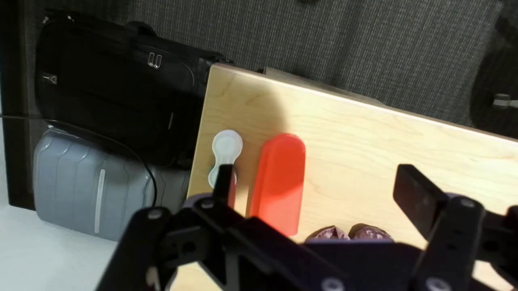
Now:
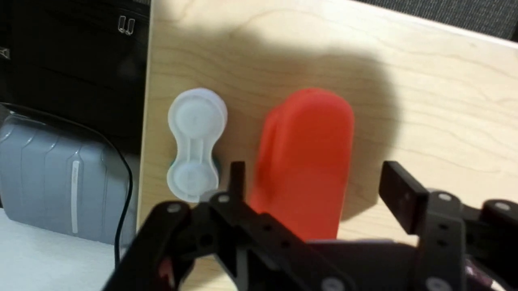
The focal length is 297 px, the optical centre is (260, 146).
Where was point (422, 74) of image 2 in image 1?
[346, 125]
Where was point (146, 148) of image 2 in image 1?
[197, 161]
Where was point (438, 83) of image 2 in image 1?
[355, 130]
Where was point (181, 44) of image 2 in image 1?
[220, 107]
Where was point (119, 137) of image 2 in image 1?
[142, 150]
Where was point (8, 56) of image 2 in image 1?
[55, 82]
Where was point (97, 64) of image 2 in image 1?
[128, 90]
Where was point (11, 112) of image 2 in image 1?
[50, 126]
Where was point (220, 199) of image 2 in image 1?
on the gripper
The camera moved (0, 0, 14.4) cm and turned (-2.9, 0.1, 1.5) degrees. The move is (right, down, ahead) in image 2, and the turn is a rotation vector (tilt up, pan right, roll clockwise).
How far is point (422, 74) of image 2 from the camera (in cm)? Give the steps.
Same point in image 1: (346, 125)
Lens distortion: small
Without the rotation = (346, 125) rotated by (2.9, -0.1, -1.5) degrees = (345, 108)
Parallax in x = 345 - 422 = -77 px
Pixels from centre = 345 - 260 = 85 px
Depth = (focal length * move right - pixels from centre * move ahead) / parallax = (297 * 0 - 85 * 14.4) / (-77) = (0 - 1224) / (-77) = -1224 / (-77) = 15.9 cm
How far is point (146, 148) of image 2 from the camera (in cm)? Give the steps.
Same point in image 1: (197, 161)
Lens distortion: small
Without the rotation = (197, 161) rotated by (2.9, -0.1, -1.5) degrees = (197, 148)
Parallax in x = 197 - 146 = 51 px
Pixels from centre = 197 - 260 = -63 px
Depth = (focal length * move right - pixels from centre * move ahead) / parallax = (297 * 0 - (-63) * 14.4) / 51 = (0 - (-907.2)) / 51 = 907.2 / 51 = 17.8 cm
